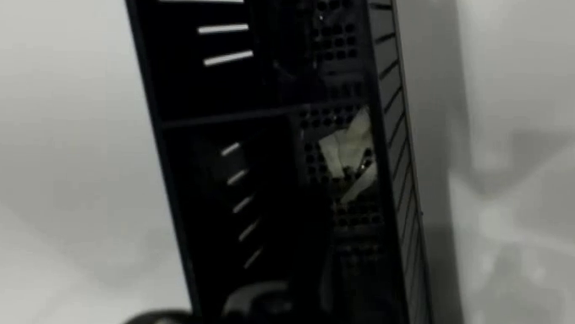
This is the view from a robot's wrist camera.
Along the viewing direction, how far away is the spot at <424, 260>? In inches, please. 10.4
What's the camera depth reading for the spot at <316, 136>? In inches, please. 10.7
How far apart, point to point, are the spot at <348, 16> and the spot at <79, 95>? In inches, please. 5.3
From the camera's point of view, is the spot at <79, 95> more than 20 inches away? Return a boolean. False
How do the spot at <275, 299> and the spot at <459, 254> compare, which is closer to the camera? spot at <275, 299>
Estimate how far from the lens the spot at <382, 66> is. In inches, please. 6.9
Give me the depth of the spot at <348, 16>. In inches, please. 9.8
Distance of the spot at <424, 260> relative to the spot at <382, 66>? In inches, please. 4.7
